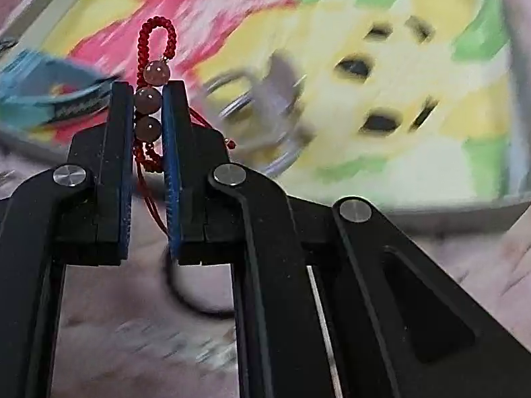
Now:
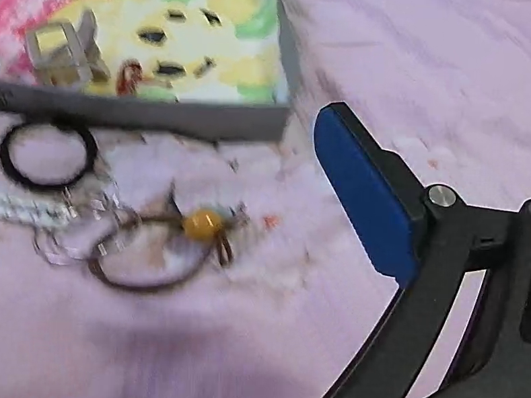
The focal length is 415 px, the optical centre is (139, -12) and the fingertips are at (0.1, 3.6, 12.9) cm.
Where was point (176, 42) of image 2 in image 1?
[386, 74]
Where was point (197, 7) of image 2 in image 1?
[402, 13]
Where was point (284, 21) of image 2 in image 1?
[512, 37]
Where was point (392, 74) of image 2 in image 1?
out of view
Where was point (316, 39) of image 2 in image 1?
out of view
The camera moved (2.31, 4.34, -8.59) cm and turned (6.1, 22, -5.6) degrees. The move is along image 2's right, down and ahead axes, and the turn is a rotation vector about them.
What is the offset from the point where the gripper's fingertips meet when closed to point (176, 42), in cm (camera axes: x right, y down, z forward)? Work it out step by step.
In image 1: (386, 74)
Lens distortion: too large to triangulate
Depth ≈ 33.6 cm
Right of the camera = (x - centre x) · depth / focal length = (176 - 139) · 33.6 / 415 = 3.0 cm
Down from the camera = (y - centre y) · depth / focal length = (42 - (-12)) · 33.6 / 415 = 4.4 cm
Offset = (right, down, depth) - fingertips = (3.0, 4.4, 33.6) - (0.1, 3.6, 12.9) = (2.9, 0.8, 20.7) cm
Between the fingers? no
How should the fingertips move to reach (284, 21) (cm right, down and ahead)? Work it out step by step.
In image 1: (512, 37)
Lens distortion: too large to triangulate
Depth ≈ 31.3 cm
Right of the camera ≈ 11.5 cm
Down from the camera ≈ 2.6 cm
Offset = (right, down, depth) - fingertips = (11.5, 2.6, 31.3) - (0.1, 3.6, 12.9) = (11.4, -1.0, 18.4) cm
Between the fingers? no
